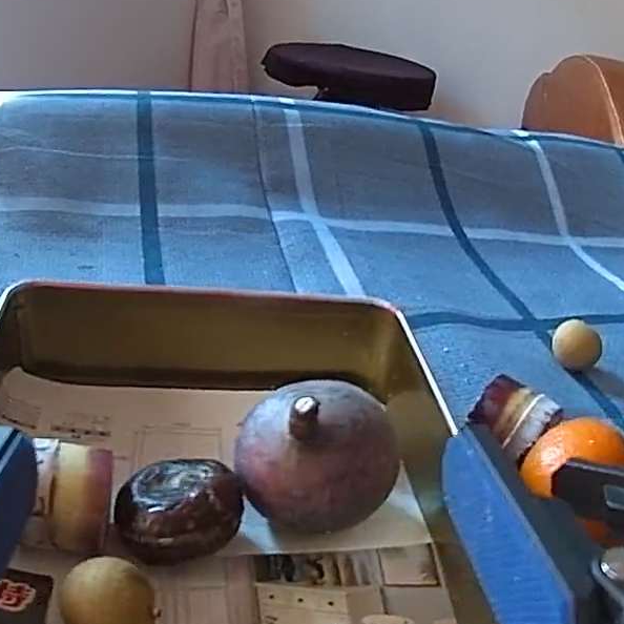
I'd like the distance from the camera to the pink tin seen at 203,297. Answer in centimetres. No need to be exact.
~24 centimetres
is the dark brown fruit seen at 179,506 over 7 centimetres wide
No
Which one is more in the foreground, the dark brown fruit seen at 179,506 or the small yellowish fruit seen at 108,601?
The small yellowish fruit
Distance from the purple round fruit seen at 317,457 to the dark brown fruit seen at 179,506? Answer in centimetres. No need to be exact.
~4 centimetres
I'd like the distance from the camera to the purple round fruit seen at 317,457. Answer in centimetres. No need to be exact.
~18 centimetres
